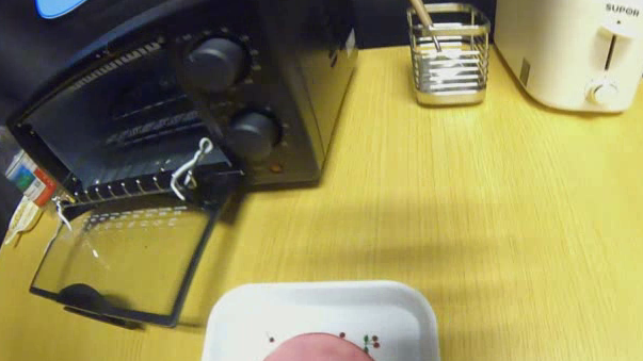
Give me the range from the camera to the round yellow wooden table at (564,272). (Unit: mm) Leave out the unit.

183

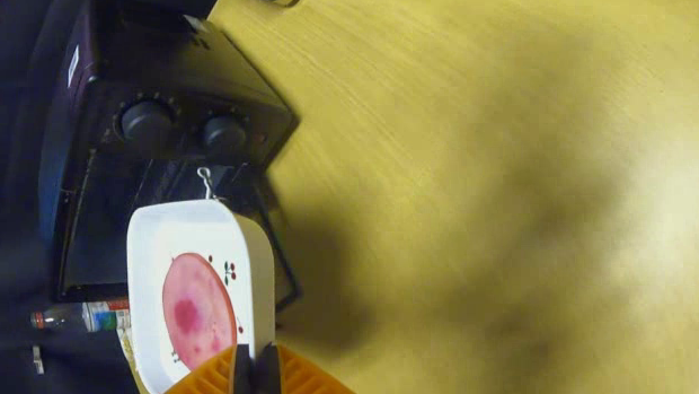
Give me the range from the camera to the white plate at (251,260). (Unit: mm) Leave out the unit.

140

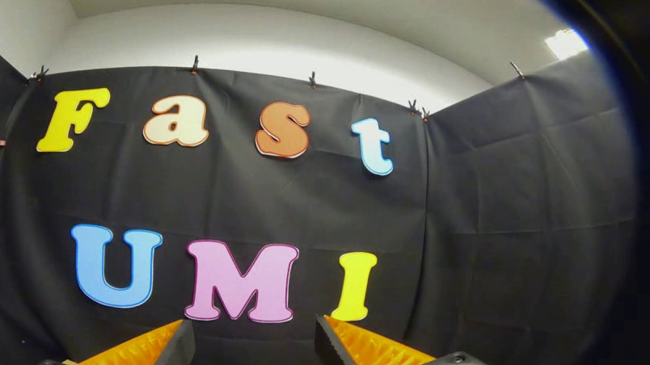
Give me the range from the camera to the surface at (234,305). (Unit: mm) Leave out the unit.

666

